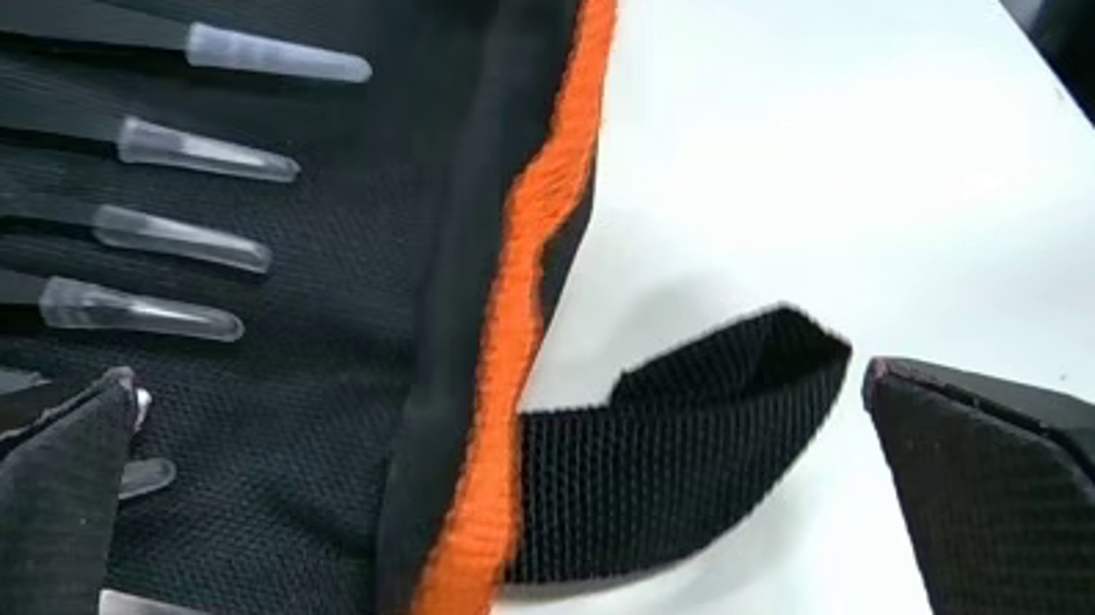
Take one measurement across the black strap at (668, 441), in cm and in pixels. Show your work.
Actual span ≈ 2.2 cm
Endpoints: (636, 370), (711, 538)
Apparent span = √((711 − 636)² + (538 − 370)²) = 184 px
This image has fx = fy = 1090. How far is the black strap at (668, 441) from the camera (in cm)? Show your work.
Depth = focal length × actual span / apparent span = 1090 × 2.2 / 184 = 13.0 cm
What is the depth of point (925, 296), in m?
0.15
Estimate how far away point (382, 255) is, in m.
0.14
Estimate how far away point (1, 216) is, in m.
0.14
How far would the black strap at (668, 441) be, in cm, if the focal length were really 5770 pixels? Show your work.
Depth = focal length × actual span / apparent span = 5770 × 2.2 / 184 = 69.0 cm
